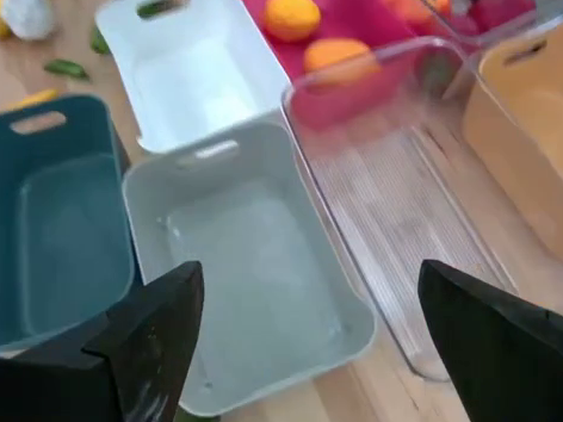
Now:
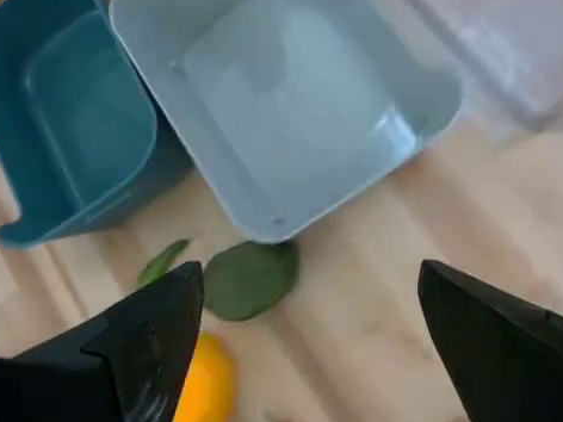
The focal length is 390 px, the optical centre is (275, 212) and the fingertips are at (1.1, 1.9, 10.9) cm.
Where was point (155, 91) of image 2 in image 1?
[137, 242]
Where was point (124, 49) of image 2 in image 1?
[124, 205]
